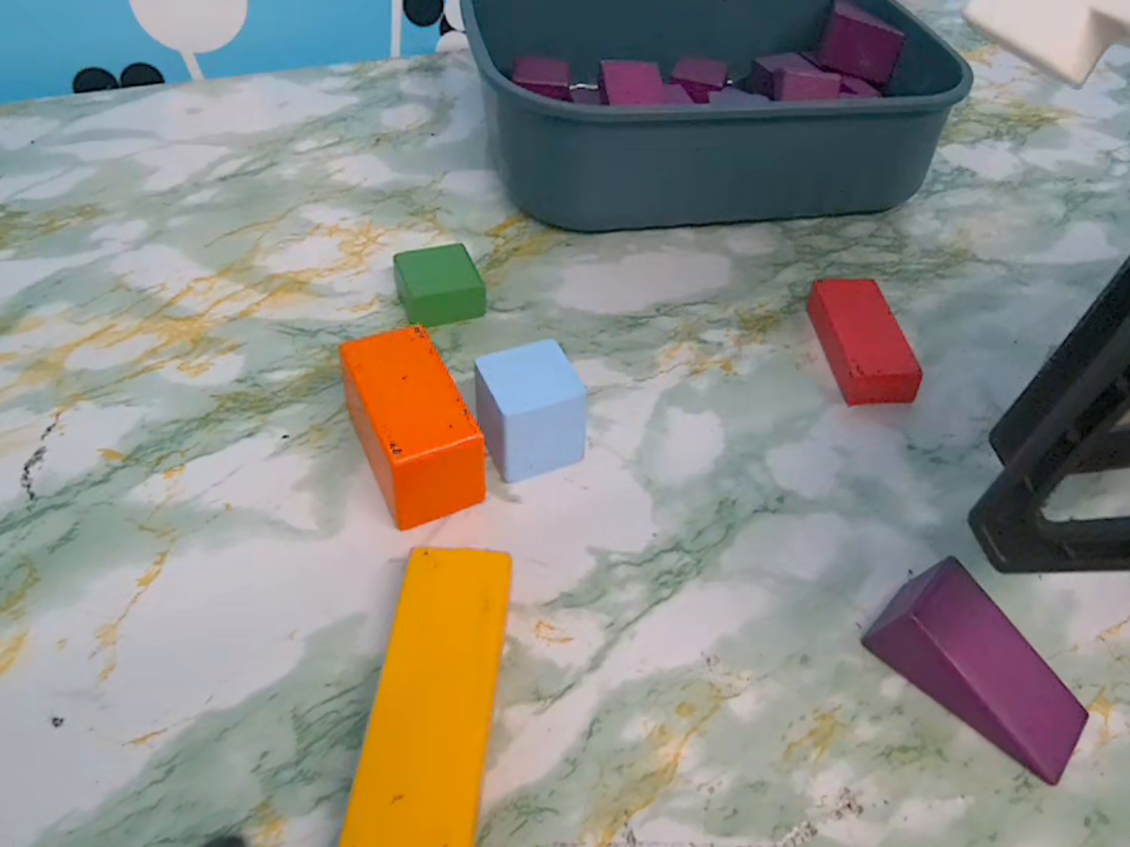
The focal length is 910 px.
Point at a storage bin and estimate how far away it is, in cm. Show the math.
Pixel: (704, 168)
Endpoints: (484, 98), (965, 98)
Apparent size = 965 - 484 = 481 px
Actual size: about 22.2 cm
Distance from the camera = focal length * actual size / apparent size = 910 * 22.2 / 481 = 42.0 cm
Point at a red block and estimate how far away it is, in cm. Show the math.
Pixel: (864, 342)
Endpoints: (837, 280), (891, 405)
Apparent size = sqrt((891 - 837)^2 + (405 - 280)^2) = 136 px
Actual size: about 6.0 cm
Distance from the camera = focal length * actual size / apparent size = 910 * 6.0 / 136 = 40.1 cm
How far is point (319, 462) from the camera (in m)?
0.31
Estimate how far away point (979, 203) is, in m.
0.50
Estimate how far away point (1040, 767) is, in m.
0.25
